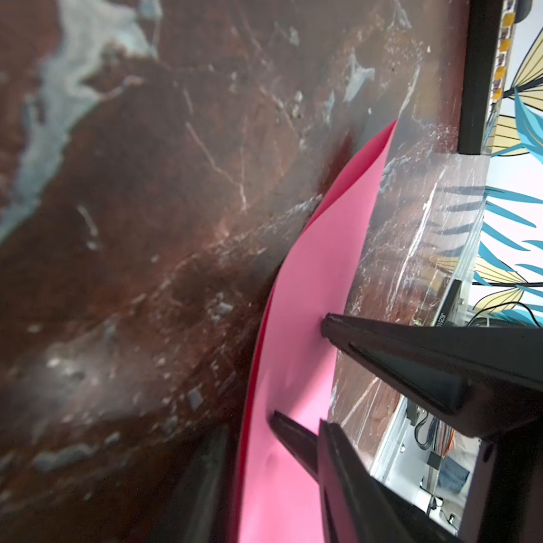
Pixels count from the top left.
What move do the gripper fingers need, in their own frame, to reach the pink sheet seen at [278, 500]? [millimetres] 2 millimetres to the right, 50 millimetres down, 10 millimetres forward
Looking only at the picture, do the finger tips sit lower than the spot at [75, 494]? no
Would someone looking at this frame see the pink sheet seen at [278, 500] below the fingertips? yes
